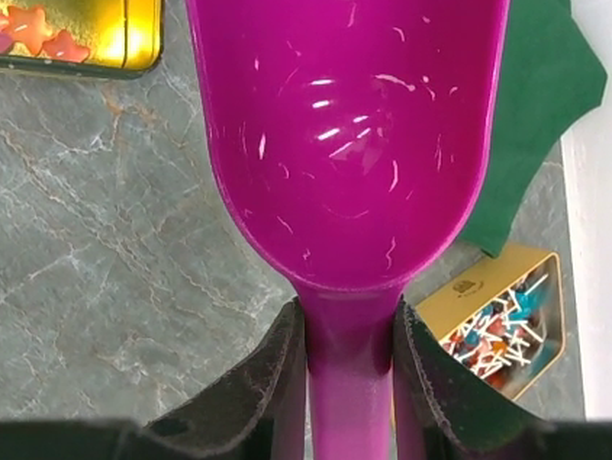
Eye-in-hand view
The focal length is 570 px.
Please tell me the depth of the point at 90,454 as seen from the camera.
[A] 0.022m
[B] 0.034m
[B] 0.034m
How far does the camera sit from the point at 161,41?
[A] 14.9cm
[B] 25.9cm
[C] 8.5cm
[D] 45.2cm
[B] 25.9cm
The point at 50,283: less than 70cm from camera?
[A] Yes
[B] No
[A] Yes
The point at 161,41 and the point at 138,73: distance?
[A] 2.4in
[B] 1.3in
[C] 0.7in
[C] 0.7in
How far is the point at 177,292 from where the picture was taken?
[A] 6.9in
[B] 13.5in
[B] 13.5in
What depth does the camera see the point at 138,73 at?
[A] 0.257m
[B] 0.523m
[A] 0.257m
